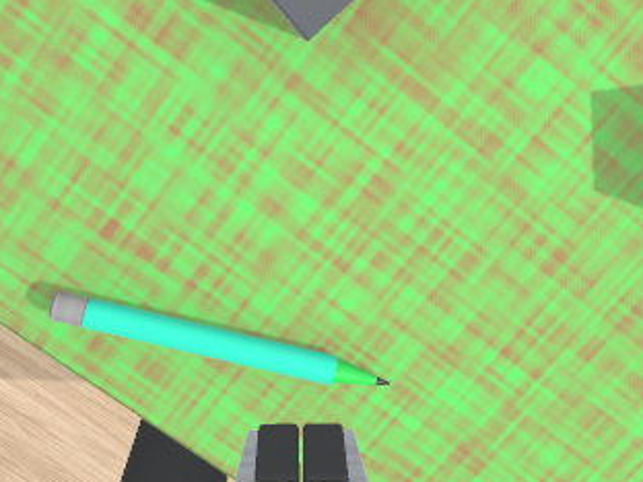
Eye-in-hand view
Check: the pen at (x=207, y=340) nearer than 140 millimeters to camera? no
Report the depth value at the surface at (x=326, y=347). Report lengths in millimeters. About 264 millimeters from the camera.
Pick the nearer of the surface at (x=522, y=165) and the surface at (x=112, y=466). The surface at (x=522, y=165) is closer.
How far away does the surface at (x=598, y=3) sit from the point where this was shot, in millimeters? Looks like 239 millimeters.
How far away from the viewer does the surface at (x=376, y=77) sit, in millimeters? It's roughly 241 millimeters from the lens.
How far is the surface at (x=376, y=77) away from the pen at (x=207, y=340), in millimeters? Straight line: 97 millimeters.
